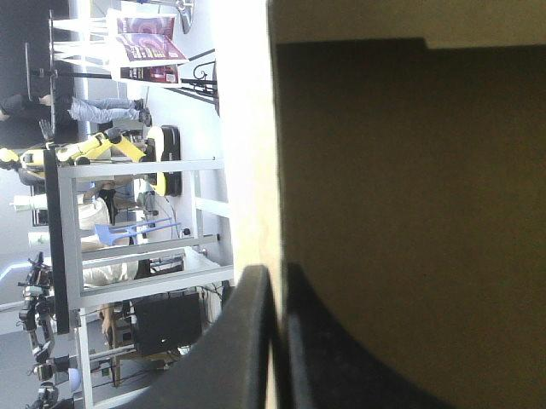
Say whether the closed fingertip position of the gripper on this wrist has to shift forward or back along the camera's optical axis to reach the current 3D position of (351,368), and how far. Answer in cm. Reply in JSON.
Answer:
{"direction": "back", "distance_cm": 5.2}

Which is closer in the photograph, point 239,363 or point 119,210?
point 239,363

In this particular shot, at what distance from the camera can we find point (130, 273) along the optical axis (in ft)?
11.112

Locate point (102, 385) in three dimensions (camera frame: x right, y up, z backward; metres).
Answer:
(-1.309, -1.592, -3.351)

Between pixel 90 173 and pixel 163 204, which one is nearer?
pixel 90 173

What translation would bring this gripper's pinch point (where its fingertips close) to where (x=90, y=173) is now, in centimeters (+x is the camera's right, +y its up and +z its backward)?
(-81.6, 7.8, -180.7)

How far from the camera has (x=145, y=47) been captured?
2.799 metres

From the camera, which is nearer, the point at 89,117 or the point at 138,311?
the point at 138,311

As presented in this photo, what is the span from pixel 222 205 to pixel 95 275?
113.1 cm

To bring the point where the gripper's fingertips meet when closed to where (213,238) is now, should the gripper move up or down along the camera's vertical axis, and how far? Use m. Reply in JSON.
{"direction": "down", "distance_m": 0.399}

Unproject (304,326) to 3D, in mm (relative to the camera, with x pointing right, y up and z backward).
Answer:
(7, -28, -83)

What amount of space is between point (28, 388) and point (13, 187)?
1772 mm

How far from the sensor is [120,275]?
3.325m

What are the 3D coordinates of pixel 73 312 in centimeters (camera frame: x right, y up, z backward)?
(-78.4, -51.8, -170.8)

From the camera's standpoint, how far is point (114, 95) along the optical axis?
5093 millimetres

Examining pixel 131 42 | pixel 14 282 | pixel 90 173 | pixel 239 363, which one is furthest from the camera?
pixel 14 282

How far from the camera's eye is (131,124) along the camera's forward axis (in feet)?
16.791

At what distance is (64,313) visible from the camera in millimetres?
1669

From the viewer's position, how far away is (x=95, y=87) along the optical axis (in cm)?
494.9

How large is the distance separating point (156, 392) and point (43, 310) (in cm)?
286.7

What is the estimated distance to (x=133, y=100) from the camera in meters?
5.211

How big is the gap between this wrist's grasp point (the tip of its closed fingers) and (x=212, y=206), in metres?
3.147

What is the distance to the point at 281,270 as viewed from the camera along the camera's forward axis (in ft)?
0.319

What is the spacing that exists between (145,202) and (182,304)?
2.082 m

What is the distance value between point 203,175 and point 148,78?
3.356ft

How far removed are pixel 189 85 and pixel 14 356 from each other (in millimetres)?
2703

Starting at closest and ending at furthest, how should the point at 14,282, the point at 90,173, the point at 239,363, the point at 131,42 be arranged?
the point at 239,363
the point at 90,173
the point at 131,42
the point at 14,282
